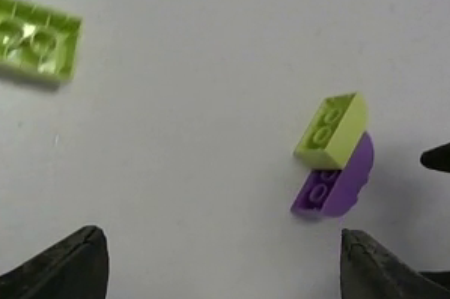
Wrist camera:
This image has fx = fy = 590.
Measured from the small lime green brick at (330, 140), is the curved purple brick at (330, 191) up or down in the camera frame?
down
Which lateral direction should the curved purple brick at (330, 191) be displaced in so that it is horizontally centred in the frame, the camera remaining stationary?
left
